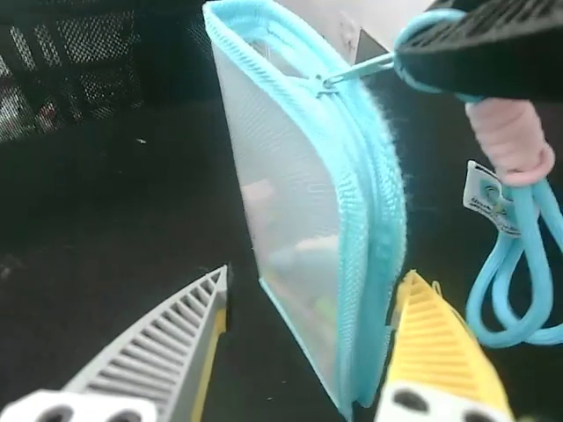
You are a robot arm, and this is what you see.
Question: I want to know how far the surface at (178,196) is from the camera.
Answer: About 42.0 centimetres.

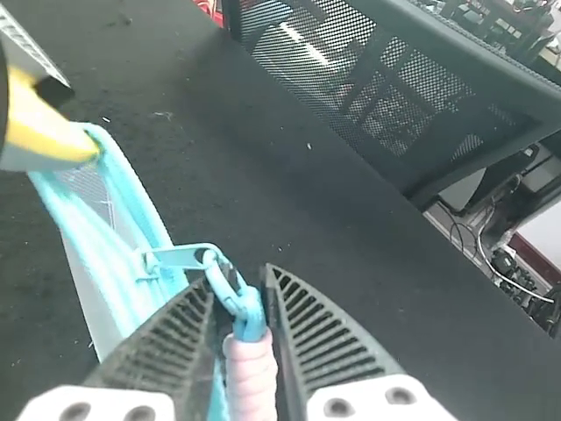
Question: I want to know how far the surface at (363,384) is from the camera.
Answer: About 8.1 centimetres.

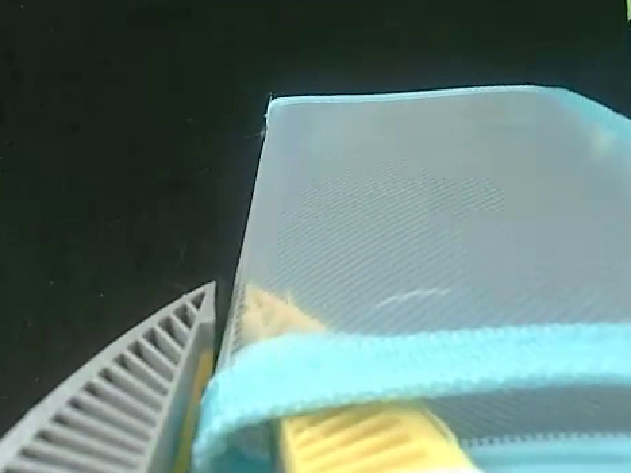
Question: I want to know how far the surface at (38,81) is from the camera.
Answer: About 29.1 centimetres.

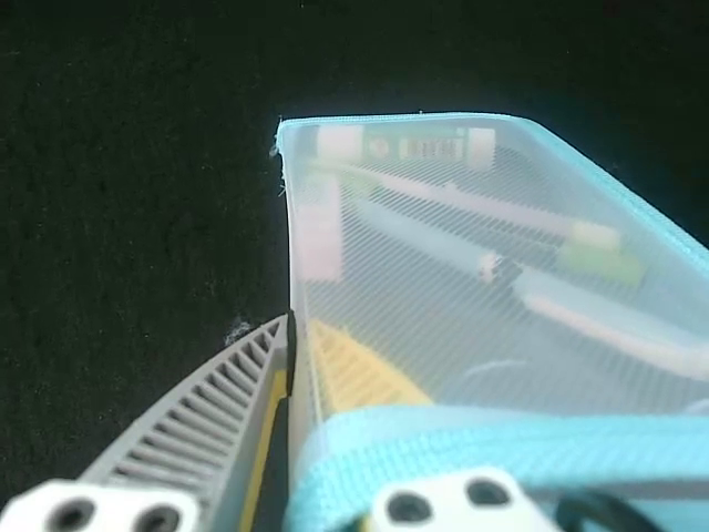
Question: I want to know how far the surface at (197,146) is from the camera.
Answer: About 32.2 centimetres.

